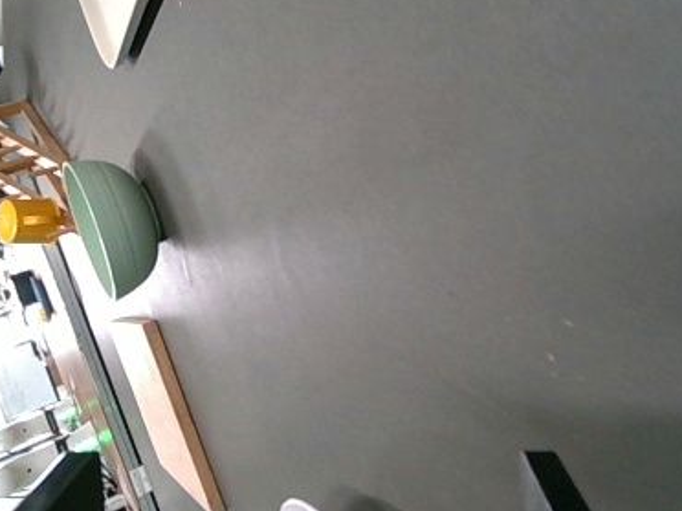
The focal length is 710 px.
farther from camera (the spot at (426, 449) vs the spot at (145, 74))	The spot at (145, 74)
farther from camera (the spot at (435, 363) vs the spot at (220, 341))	The spot at (220, 341)
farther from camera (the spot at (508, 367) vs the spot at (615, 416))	The spot at (508, 367)
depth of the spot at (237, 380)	58 centimeters
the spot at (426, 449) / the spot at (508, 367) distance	9 centimeters
